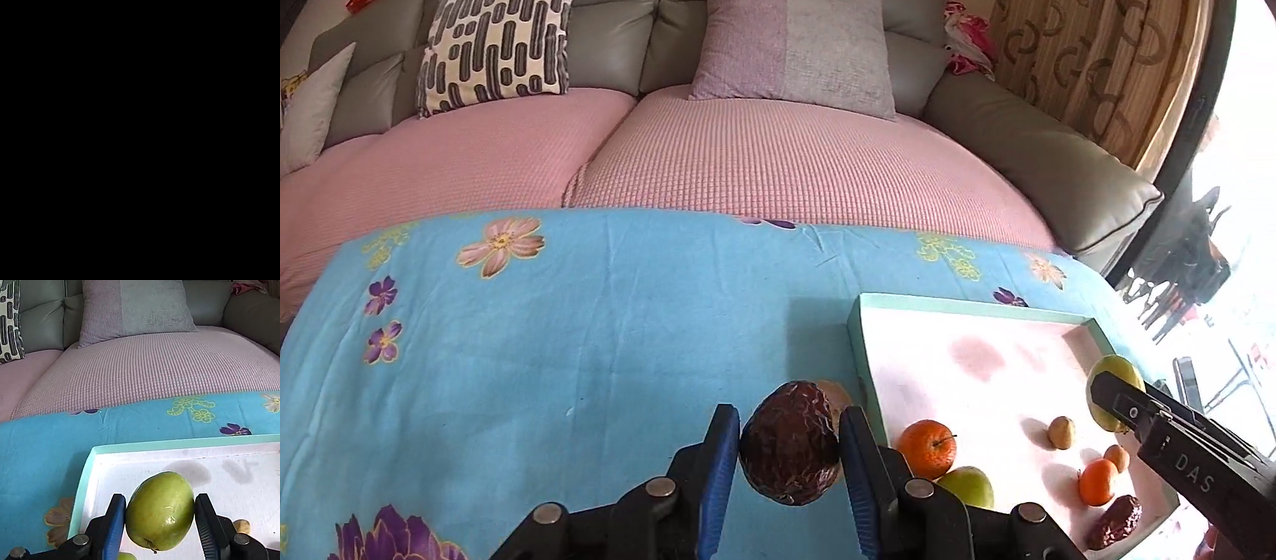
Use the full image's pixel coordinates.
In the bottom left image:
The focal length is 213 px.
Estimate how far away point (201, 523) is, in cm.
9.8
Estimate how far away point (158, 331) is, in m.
0.633
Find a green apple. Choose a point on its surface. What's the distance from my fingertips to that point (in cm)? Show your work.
Where the fingertips would meet: pixel (159, 503), depth ≈ 12.9 cm
Green apple: pixel (160, 512), depth ≈ 10.3 cm
Forward = object depth - fingertip depth = 10.3 - 12.9 = -2.6 cm
Right of the fingertips ≈ 0.0 cm
Down from the fingertips ≈ -0.3 cm
Total distance = √(forward² + right² + down²) = √((-2.6)² + 0.0² + (-0.3)²) = 2.6 cm
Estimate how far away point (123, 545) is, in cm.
19.5
